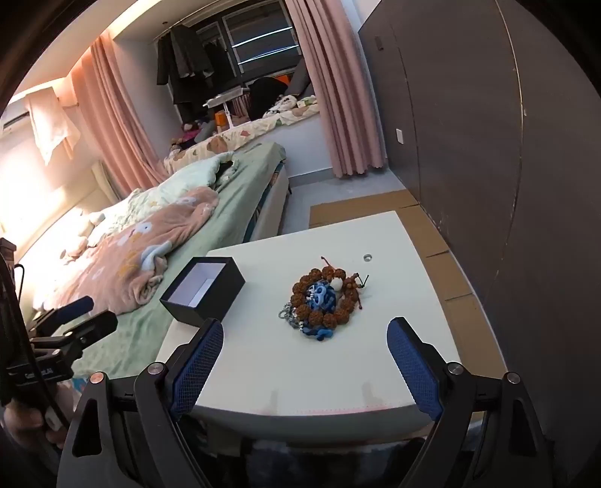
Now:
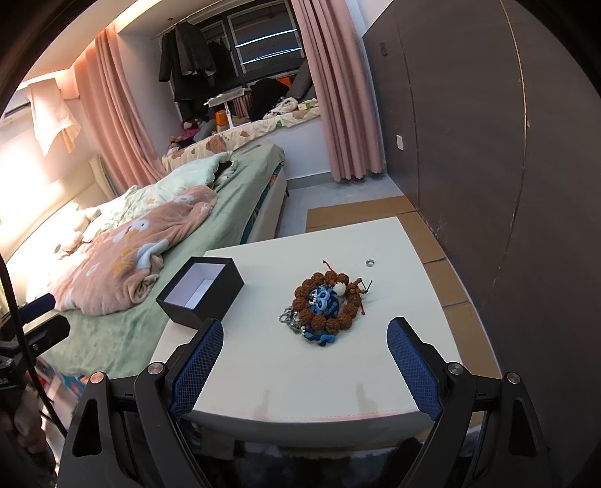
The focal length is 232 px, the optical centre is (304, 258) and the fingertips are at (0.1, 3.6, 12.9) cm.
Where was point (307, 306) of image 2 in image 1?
[304, 301]
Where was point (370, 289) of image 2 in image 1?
[366, 283]
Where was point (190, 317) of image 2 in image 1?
[193, 315]
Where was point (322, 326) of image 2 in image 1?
[319, 321]
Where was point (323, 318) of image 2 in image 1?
[320, 313]
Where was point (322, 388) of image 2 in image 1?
[322, 382]
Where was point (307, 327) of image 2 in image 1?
[305, 322]
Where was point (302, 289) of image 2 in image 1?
[300, 285]
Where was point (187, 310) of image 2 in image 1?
[189, 309]
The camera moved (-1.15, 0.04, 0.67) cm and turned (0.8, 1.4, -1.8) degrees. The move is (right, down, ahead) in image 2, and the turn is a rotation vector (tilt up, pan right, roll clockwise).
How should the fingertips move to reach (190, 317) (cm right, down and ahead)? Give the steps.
Match in image 1: (193, 315)
Lens distortion: too large to triangulate
Depth ~ 30.3 cm
Right of the camera ~ -16.6 cm
Down from the camera ~ 8.6 cm
Offset = (right, down, depth) - fingertips = (-16.6, 8.6, 30.3) - (0.1, 3.6, 12.9) = (-16.7, 5.0, 17.4) cm
Would the fingertips close on that exact spot? no
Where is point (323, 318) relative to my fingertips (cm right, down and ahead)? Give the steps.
Match in image 1: (320, 313)
Lens distortion: small
Without the rotation = (320, 313) rotated by (-0.8, -1.4, 1.8) degrees = (313, 317)
Parallax in x = 313 - 323 = -10 px
Pixels from centre = 313 - 304 = 9 px
Depth = (focal length * move right - pixels from centre * move ahead) / parallax = (232 * (-1.15) - 9 * 0.67) / (-10) = (-266.8 - 6.03) / (-10) = -272.83 / (-10) = 27.3 cm
Right of the camera ~ 2.4 cm
Down from the camera ~ 7.3 cm
Offset = (right, down, depth) - fingertips = (2.4, 7.3, 27.3) - (0.1, 3.6, 12.9) = (2.3, 3.7, 14.4) cm
Would the fingertips close on that exact spot? no
